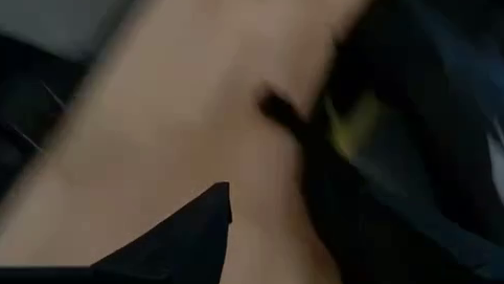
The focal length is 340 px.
Q1. Where's the backpack at <445, 134> relative to the claw, left or right?
A1. Right

Q2. The backpack at <445, 134> is how far from the camera in cm?
A2. 21.3 centimeters

